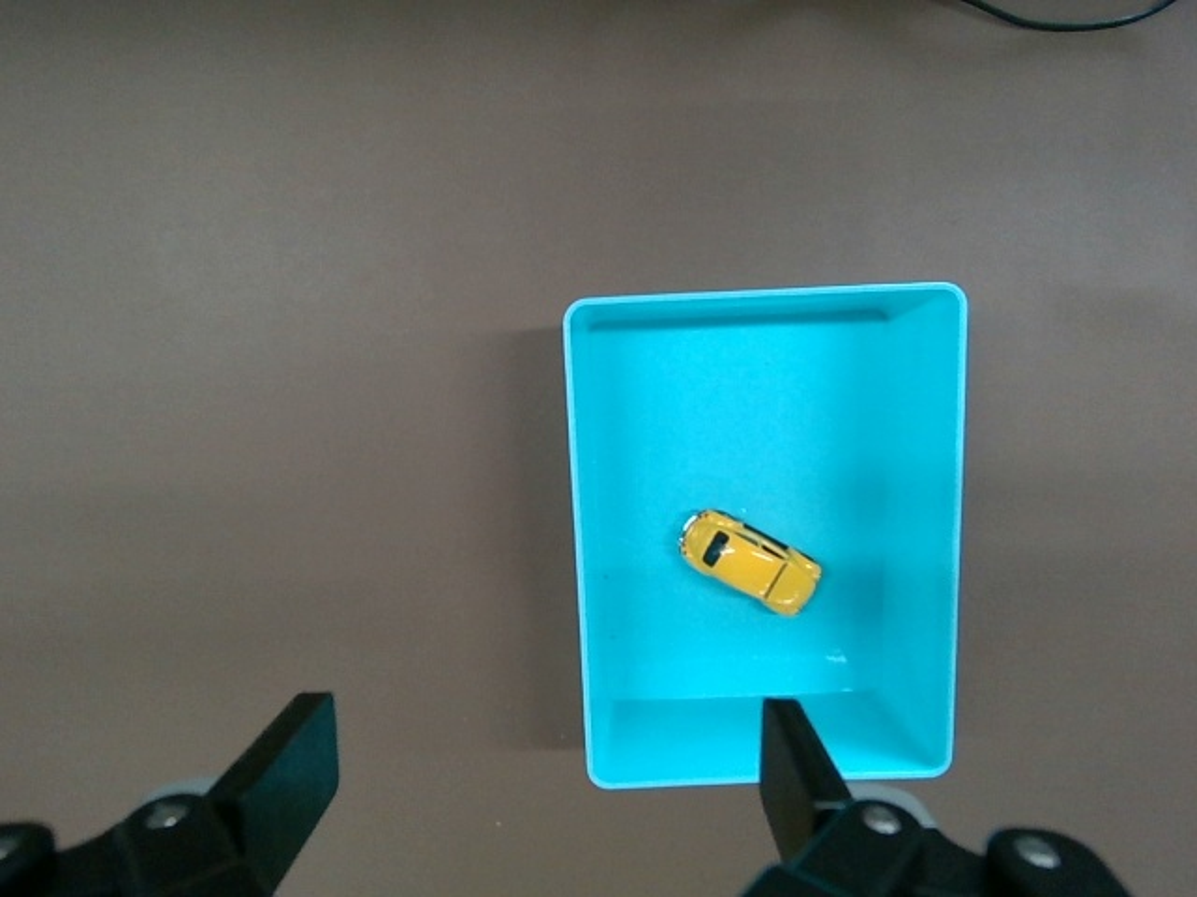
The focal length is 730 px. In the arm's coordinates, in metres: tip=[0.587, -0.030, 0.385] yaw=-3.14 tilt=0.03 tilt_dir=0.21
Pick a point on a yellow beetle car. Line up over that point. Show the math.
Yellow beetle car: at (724, 550)
Going straight down, the gripper lands at: (599, 467)
Error right in the picture ≈ 0.090 m
Error up in the picture ≈ -0.056 m
Picture right, in the arm's axes = (cos(yaw), sin(yaw)) = (cos(-3.14), sin(-3.14)) = (-1.000, -0.002)
Picture up, in the arm's axes = (-sin(yaw), cos(yaw)) = (0.002, -1.000)
Move = error right * picture right + error up * picture up = 0.090 * (-1.000, -0.002) + (-0.056) * (0.002, -1.000) = (-0.090, 0.056) m
New position = tip + move = (0.587, -0.030) + (-0.090, 0.056) = (0.497, 0.026) m
Length of the move = sqrt((-0.090)^2 + 0.056^2) = 0.106 m
Lined up before the move (within 0.02 m)? 0.106 >= 0.02, so no
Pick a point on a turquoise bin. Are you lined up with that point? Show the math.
Turquoise bin: at (799, 412)
Going straight down, the gripper lands at: (599, 467)
Error right in the picture ≈ 0.150 m
Error up in the picture ≈ 0.041 m
Picture right, in the arm's axes = (cos(yaw), sin(yaw)) = (cos(-3.14), sin(-3.14)) = (-1.000, -0.002)
Picture up, in the arm's axes = (-sin(yaw), cos(yaw)) = (0.002, -1.000)
Move = error right * picture right + error up * picture up = 0.150 * (-1.000, -0.002) + 0.041 * (0.002, -1.000) = (-0.150, -0.041) m
New position = tip + move = (0.587, -0.030) + (-0.150, -0.041) = (0.437, -0.071) m
Length of the move = sqrt((-0.150)^2 + (-0.041)^2) = 0.156 m
Lined up (within 0.02 m)? 0.156 >= 0.02, so no
